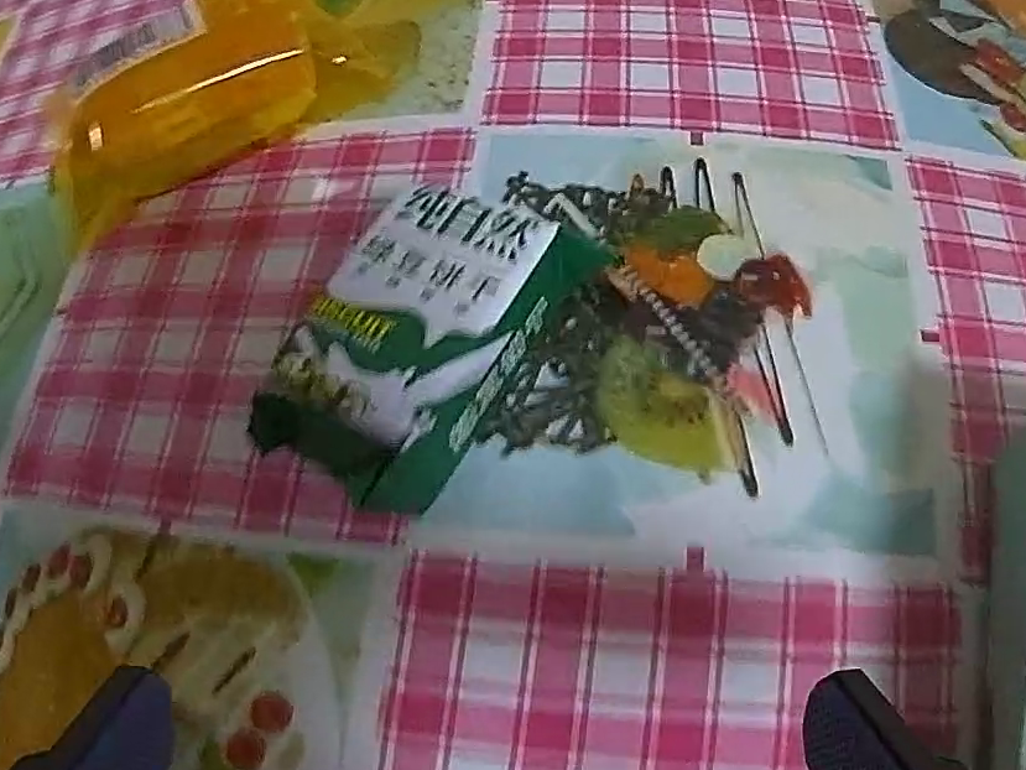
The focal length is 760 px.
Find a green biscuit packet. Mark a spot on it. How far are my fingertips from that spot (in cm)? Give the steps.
Where the fingertips would meet: pixel (489, 658), depth ≈ 12.9 cm
Green biscuit packet: pixel (383, 384), depth ≈ 15.1 cm
Forward = object depth − fingertip depth = 15.1 − 12.9 = 2.2 cm
Right of the fingertips ≈ -2.1 cm
Down from the fingertips ≈ -4.9 cm
Total distance = √(forward² + right² + down²) = √(2.2² + (-2.1)² + (-4.9)²) = 5.8 cm
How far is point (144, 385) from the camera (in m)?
0.194
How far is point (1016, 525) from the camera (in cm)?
12.5
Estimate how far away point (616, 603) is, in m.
0.153
